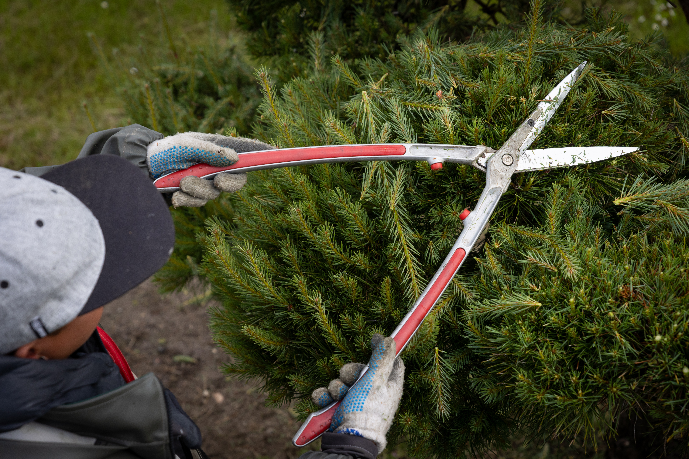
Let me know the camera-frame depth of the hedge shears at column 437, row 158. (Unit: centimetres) 58.7 cm.
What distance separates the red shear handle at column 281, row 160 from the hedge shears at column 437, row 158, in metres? 0.176 m.
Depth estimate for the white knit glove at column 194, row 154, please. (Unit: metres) 0.624 m.
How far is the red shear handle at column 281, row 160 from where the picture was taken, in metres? 0.604 m.
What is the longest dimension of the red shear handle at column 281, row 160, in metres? 0.289 m.
